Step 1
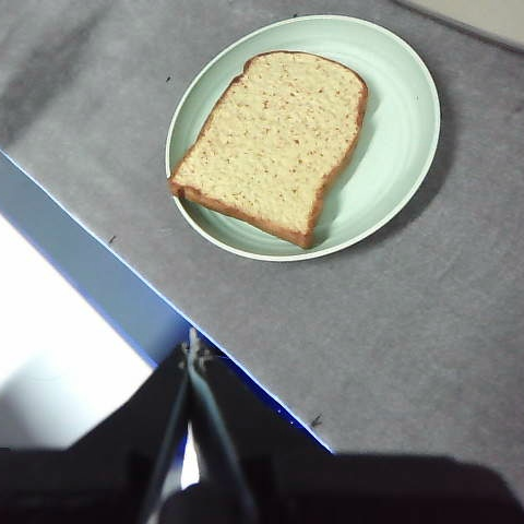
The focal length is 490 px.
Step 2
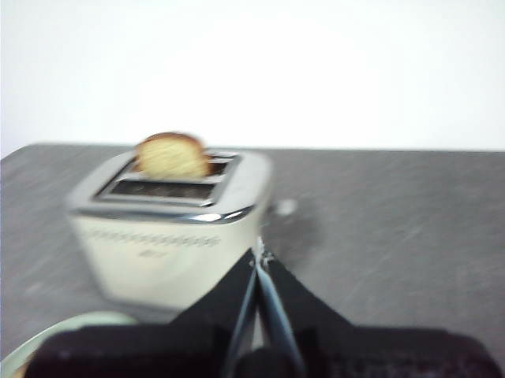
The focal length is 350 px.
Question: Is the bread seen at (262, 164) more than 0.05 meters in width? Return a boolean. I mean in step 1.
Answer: true

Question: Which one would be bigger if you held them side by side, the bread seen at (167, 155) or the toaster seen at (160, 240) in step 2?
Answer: toaster

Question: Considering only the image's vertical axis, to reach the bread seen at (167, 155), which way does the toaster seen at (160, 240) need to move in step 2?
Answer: up

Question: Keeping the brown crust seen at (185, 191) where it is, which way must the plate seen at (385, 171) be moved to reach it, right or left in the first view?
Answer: left

